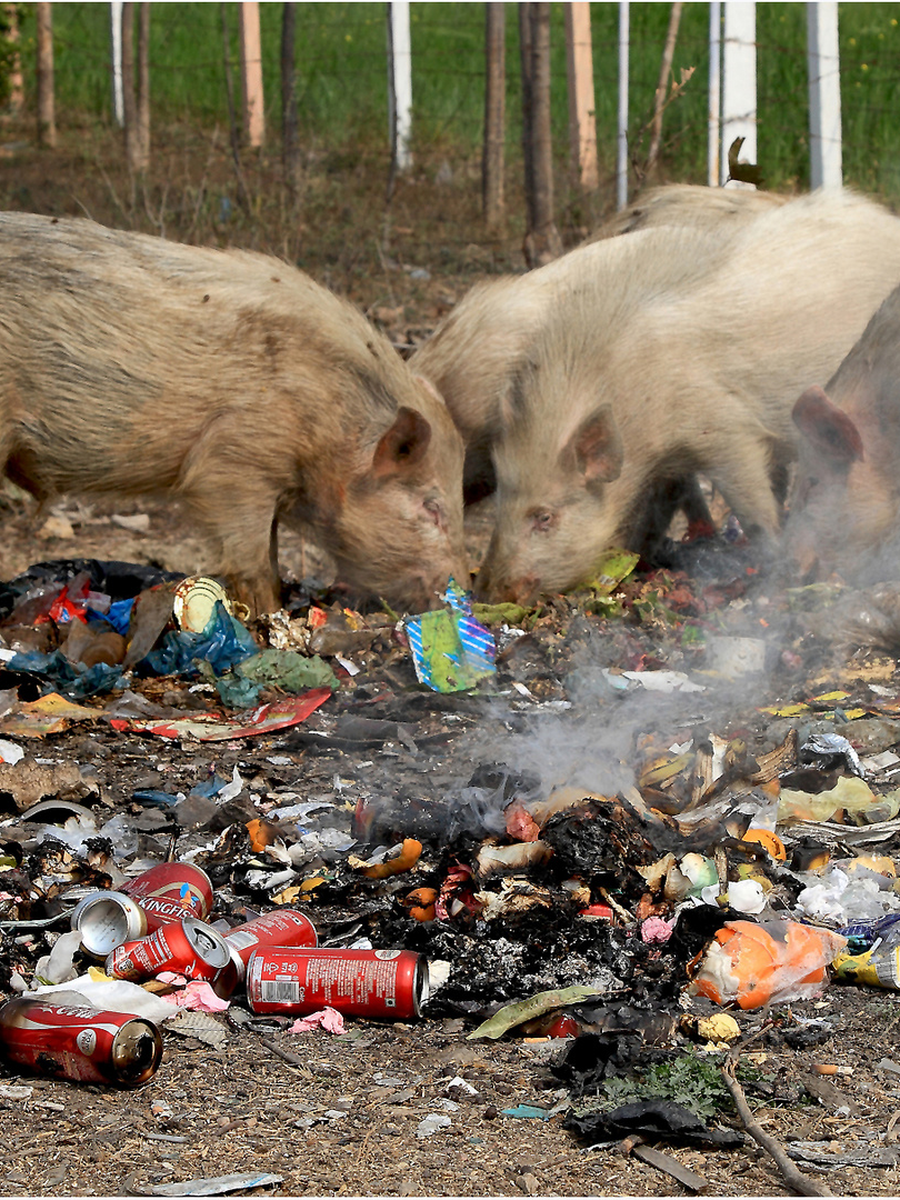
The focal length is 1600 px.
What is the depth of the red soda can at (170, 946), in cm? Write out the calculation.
Opposite edges: (109, 954), (234, 950)
True size ≈ 30.2 cm
Size in pixels = sqrt((234 - 109)^2 + (954 - 950)^2) = 125 px
Depth = focal length * true size / size in pixels = 1600 * 30.2 / 125 = 386.6 cm
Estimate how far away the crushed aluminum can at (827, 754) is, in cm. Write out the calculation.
Opposite edges: (798, 752), (861, 764)
True size ≈ 20.3 cm
Size in pixels = sqrt((861 - 798)^2 + (764 - 752)^2) = 64 px
Depth = focal length * true size / size in pixels = 1600 * 20.3 / 64 = 507.5 cm
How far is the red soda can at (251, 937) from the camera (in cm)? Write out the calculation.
Opposite edges: (210, 981), (310, 920)
True size ≈ 29.2 cm
Size in pixels = sqrt((310 - 210)^2 + (981 - 920)^2) = 117 px
Depth = focal length * true size / size in pixels = 1600 * 29.2 / 117 = 399.3 cm
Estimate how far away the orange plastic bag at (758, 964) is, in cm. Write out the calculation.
Opposite edges: (703, 955), (845, 952)
True size ≈ 33.7 cm
Size in pixels = sqrt((845 - 703)^2 + (955 - 952)^2) = 142 px
Depth = focal length * true size / size in pixels = 1600 * 33.7 / 142 = 379.7 cm
